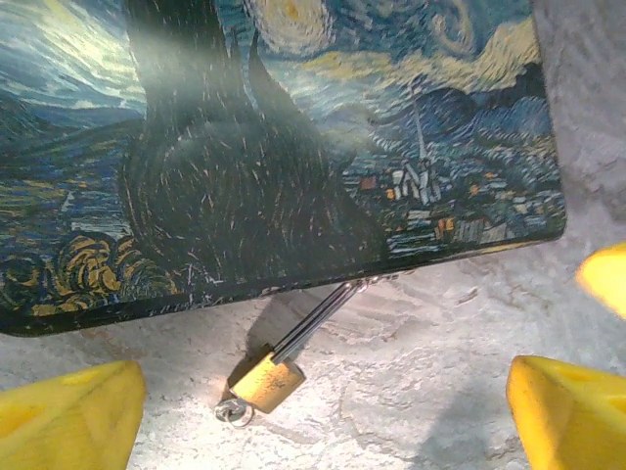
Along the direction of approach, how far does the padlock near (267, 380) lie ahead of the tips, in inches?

Approximately 2.4 in.

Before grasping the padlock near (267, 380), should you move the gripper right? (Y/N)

N

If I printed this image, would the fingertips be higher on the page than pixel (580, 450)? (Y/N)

Y.

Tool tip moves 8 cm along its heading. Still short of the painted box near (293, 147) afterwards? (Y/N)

N

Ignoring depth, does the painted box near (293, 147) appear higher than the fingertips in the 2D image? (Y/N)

Y.

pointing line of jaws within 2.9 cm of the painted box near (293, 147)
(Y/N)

N

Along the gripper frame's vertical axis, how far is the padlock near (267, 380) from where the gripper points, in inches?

Down by 2.6 in.

